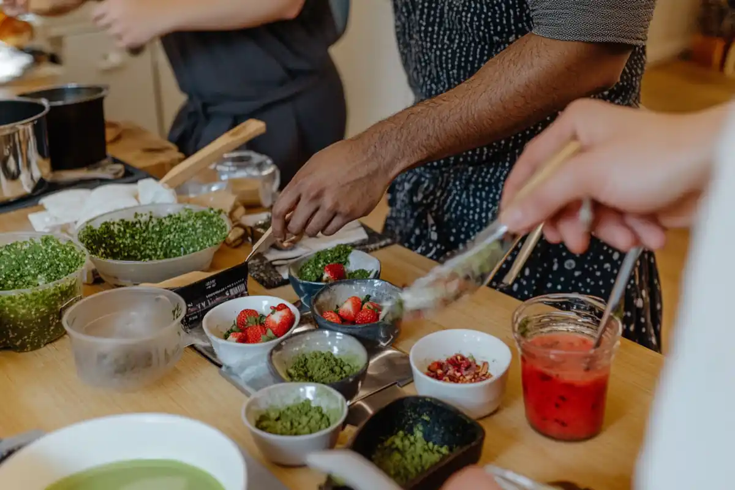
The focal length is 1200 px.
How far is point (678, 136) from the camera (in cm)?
91.0
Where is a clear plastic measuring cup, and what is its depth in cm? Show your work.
Location: (126, 335)
Opposite edges: (72, 349), (180, 323)
Size in pixels = √((180 - 72)² + (349 - 323)²) = 111 px
True size ≈ 11.3 cm
Depth = focal length · true size / size in pixels = 1200 · 11.3 / 111 = 122.2 cm
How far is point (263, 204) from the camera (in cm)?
160.9
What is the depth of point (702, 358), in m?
0.737
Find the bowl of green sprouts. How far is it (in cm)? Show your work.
Location: (153, 241)
Opposite edges: (87, 250), (228, 232)
Size in pixels = √((228 - 87)² + (250 - 232)²) = 142 px
True size ≈ 16.7 cm
Depth = focal length · true size / size in pixels = 1200 · 16.7 / 142 = 141.1 cm
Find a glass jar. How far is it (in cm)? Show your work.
Location: (565, 363)
Opposite edges: (560, 294), (569, 439)
Size in pixels = √((569 - 560)² + (439 - 294)²) = 145 px
True size ≈ 13.5 cm
Depth = focal length · true size / size in pixels = 1200 · 13.5 / 145 = 111.7 cm
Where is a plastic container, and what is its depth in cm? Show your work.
Location: (152, 266)
Opposite edges: (90, 257), (223, 241)
Size in pixels = √((223 - 90)² + (257 - 241)²) = 134 px
True size ≈ 15.1 cm
Depth = focal length · true size / size in pixels = 1200 · 15.1 / 134 = 135.2 cm
